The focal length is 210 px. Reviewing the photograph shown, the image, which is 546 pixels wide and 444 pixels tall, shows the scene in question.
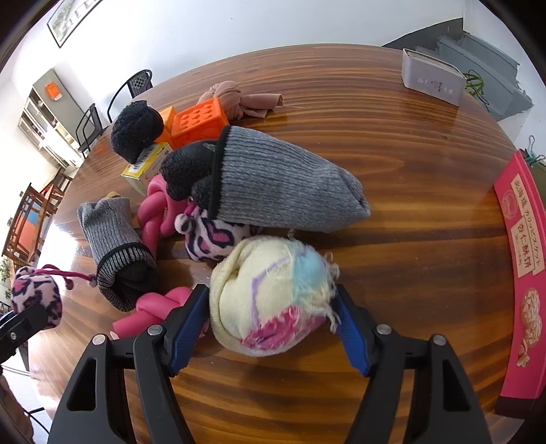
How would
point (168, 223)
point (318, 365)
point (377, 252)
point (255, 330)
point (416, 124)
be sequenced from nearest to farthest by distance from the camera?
point (255, 330) → point (318, 365) → point (377, 252) → point (168, 223) → point (416, 124)

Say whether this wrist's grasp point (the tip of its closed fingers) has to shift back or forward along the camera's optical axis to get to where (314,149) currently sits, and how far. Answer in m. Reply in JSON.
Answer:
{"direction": "forward", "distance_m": 0.057}

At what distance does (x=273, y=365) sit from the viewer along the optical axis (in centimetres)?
11.2

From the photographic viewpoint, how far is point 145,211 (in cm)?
15.3

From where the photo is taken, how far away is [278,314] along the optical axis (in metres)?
0.080

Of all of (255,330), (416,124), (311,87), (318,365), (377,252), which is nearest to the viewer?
(255,330)

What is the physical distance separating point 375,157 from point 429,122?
0.401 feet

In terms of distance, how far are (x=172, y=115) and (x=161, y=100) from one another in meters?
0.298

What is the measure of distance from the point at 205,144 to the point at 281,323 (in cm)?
9.0

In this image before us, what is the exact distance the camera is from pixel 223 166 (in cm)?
9.1

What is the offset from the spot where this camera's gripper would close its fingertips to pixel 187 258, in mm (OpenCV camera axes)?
(-67, -16, 32)

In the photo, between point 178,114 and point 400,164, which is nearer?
point 400,164

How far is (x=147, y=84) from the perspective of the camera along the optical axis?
122.5cm

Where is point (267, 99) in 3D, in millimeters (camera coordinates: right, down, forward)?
(-2, -157, 210)

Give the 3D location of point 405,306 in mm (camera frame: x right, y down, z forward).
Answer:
(88, 48, 109)

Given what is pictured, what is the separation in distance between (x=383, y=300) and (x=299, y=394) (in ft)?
0.262

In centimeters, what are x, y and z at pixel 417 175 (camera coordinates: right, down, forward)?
(13.3, -5.2, 14.9)

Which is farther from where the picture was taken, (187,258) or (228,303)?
(187,258)

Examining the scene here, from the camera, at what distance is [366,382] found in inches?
3.68

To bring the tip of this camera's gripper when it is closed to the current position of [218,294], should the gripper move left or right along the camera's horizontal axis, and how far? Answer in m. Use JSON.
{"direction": "left", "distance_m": 0.026}

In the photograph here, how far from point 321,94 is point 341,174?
0.203 m

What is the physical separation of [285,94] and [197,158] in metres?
0.234

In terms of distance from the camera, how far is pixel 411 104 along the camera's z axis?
197 millimetres

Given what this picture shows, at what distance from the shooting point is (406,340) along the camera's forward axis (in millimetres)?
66

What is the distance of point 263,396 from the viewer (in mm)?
103

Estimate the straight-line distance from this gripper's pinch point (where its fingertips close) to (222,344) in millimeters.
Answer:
46

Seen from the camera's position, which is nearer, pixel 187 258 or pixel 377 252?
pixel 377 252
